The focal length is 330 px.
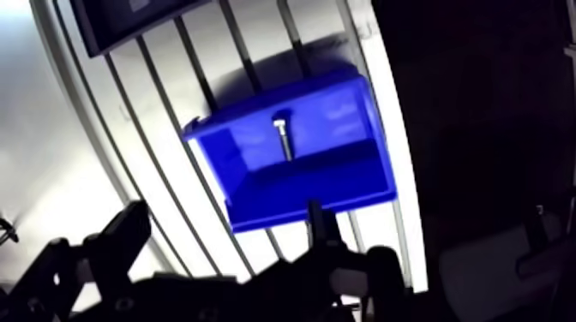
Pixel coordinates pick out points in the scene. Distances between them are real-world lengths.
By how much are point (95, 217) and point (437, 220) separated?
1.264 meters

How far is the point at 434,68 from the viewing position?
3.315 feet

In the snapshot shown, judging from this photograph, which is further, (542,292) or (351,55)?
(542,292)

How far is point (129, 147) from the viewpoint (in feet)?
1.186

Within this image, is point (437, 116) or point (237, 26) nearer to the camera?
point (237, 26)

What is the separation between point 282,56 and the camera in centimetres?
28.6

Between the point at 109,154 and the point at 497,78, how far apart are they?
3.992 ft

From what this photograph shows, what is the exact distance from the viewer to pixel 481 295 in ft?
3.073

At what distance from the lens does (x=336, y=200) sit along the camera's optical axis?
27.1 centimetres

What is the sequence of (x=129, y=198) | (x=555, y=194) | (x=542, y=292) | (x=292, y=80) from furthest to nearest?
(x=555, y=194) → (x=542, y=292) → (x=129, y=198) → (x=292, y=80)

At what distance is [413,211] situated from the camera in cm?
33.8

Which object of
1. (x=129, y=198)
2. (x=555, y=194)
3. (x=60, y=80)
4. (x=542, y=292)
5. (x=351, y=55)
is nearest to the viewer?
(x=351, y=55)

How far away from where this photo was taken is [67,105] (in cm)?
33.9

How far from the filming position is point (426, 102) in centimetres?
107.2

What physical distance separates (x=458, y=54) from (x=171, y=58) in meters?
1.025

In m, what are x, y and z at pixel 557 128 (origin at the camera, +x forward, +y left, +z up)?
(1.023, -1.151, 0.173)

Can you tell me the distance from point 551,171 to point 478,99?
1.774 ft

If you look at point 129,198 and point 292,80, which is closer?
point 292,80

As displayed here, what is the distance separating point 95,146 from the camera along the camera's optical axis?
0.365 meters

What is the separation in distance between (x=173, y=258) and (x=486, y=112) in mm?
1148

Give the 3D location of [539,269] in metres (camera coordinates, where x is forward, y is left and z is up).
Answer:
(0.601, -0.628, -0.245)

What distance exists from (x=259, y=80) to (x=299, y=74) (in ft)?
0.127

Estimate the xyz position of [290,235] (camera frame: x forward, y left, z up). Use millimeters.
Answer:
(376, -6, -75)
